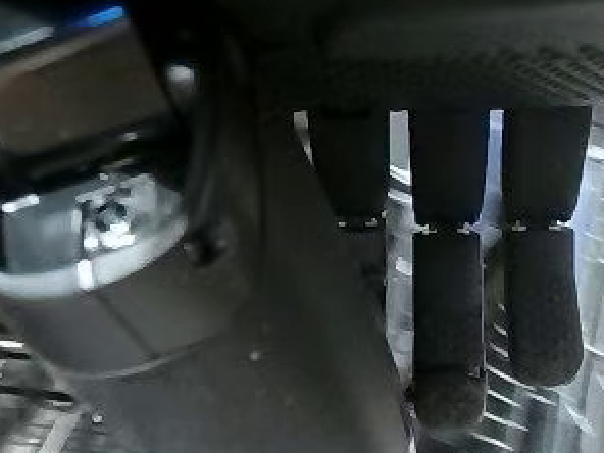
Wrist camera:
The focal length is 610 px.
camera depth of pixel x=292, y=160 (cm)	6.6
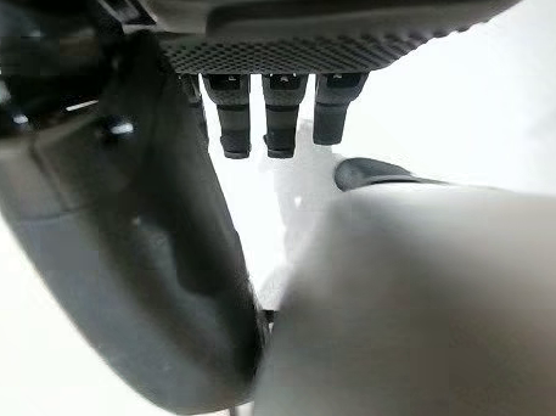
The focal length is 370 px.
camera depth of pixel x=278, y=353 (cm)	11.6
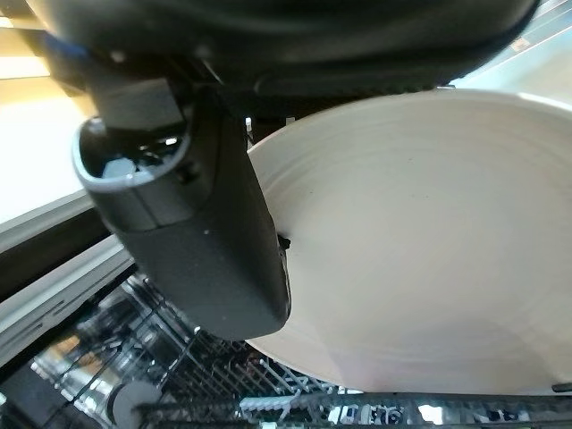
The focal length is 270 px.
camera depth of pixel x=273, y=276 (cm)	8.1
